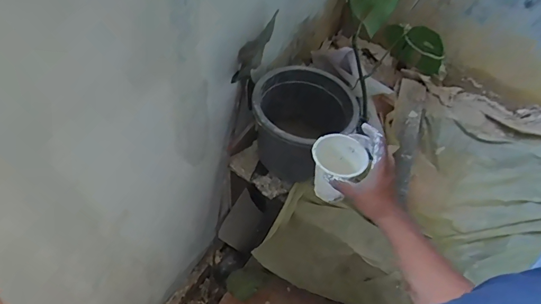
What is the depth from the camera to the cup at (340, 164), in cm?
65.9
